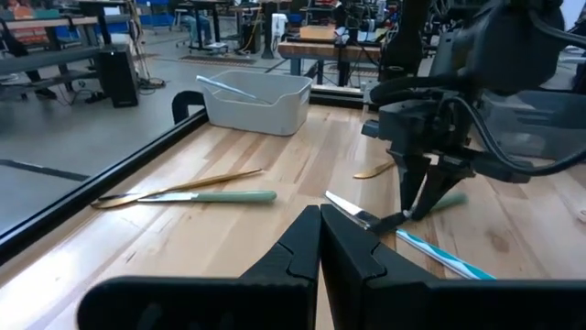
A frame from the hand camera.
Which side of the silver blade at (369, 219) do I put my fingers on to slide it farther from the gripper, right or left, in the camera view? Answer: Left
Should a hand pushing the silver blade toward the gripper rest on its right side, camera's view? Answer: Yes
